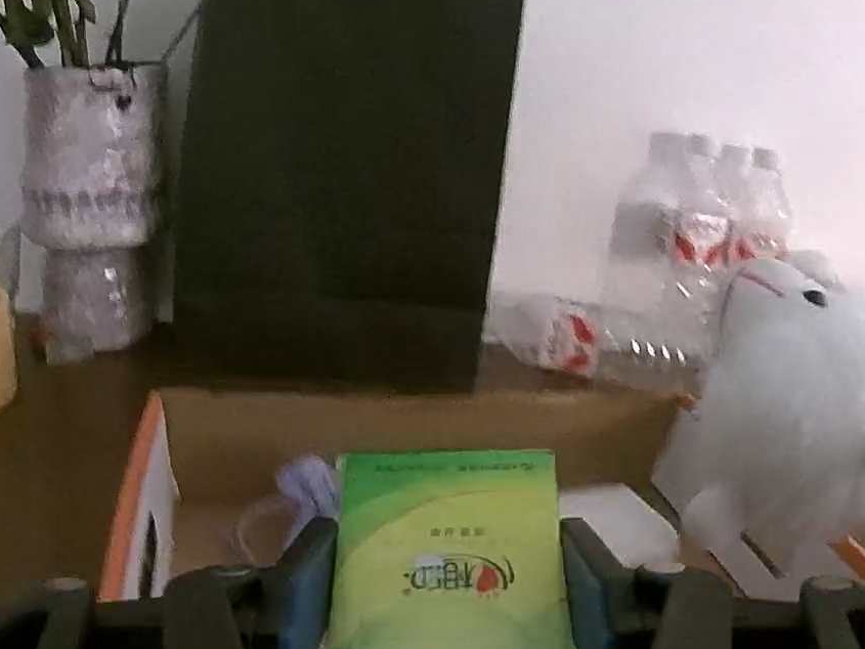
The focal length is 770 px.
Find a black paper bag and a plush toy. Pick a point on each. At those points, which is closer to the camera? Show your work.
Black paper bag: pixel (350, 107), depth ≈ 56.5 cm
Plush toy: pixel (833, 418), depth ≈ 12.8 cm
Depths: 12.8 < 56.5
Closer to the camera: plush toy
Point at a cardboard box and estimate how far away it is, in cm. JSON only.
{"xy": [208, 455], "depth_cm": 42.2}
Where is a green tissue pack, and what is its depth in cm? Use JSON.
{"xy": [452, 644], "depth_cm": 12.3}
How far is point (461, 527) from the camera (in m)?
0.14
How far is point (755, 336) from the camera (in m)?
0.14
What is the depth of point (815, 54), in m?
0.68
